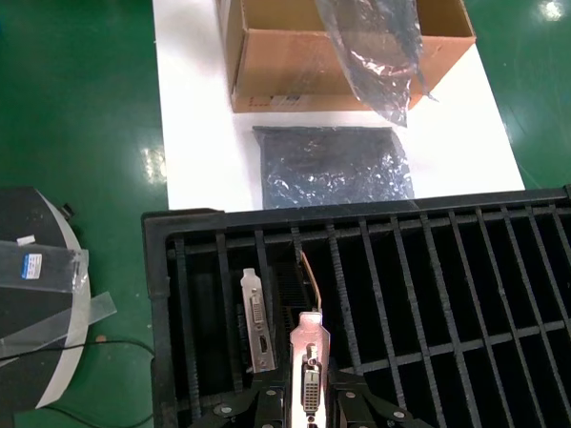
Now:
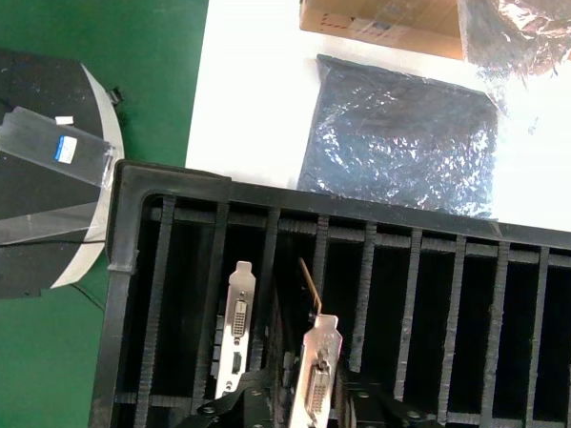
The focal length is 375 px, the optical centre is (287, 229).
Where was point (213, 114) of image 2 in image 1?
[184, 186]
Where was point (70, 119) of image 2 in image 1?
[31, 238]
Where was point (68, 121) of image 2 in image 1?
[30, 240]
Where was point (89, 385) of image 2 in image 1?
out of view
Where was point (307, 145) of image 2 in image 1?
[262, 193]
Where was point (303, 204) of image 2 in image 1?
[279, 218]
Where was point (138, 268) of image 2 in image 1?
[170, 292]
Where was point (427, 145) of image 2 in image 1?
[351, 171]
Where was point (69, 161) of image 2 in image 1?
[36, 276]
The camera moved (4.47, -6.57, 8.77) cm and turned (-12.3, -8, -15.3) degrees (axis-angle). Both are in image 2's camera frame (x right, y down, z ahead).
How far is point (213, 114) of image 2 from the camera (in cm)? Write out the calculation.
Same point in image 1: (184, 186)
Lens distortion: small
Corrected for the turn = (184, 186) rotated by (12.3, 8, 15.3) degrees = (260, 84)
Disparity in x = 260 - 213 = 47 px
Pixels from centre = 260 - 287 = -27 px
Depth = (focal length · move right - pixels from centre · move ahead) / disparity = (375 · 4.47 - (-27) · 8.77) / 47 = (1676.25 - (-236.79)) / 47 = 1913.04 / 47 = 40.7 cm
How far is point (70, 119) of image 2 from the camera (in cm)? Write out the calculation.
Same point in image 1: (31, 238)
Lens distortion: small
Corrected for the turn = (31, 238) rotated by (12.3, 8, 15.3) degrees = (110, 101)
Disparity in x = 110 - 70 = 40 px
Pixels from centre = 110 - 287 = -177 px
Depth = (focal length · move right - pixels from centre · move ahead) / disparity = (375 · 4.47 - (-177) · 8.77) / 40 = (1676.25 - (-1552.29)) / 40 = 3228.54 / 40 = 80.7 cm
